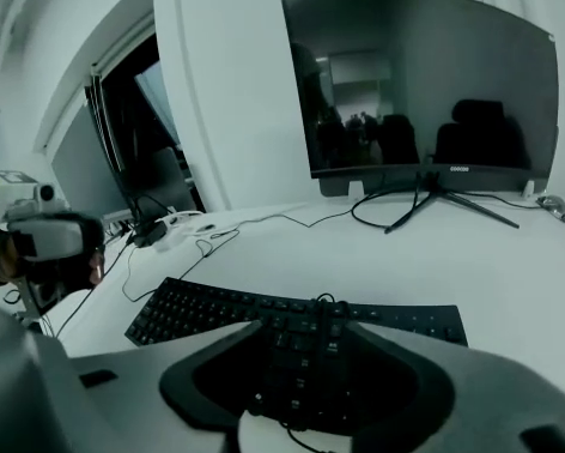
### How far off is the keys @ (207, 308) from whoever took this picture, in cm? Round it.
23 centimeters

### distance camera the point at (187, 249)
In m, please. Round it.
0.44 meters

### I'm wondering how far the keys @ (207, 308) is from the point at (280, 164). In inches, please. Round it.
19 inches

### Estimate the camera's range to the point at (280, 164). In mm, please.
585 millimeters

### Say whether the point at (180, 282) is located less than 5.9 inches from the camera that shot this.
no

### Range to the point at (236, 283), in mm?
299 millimeters

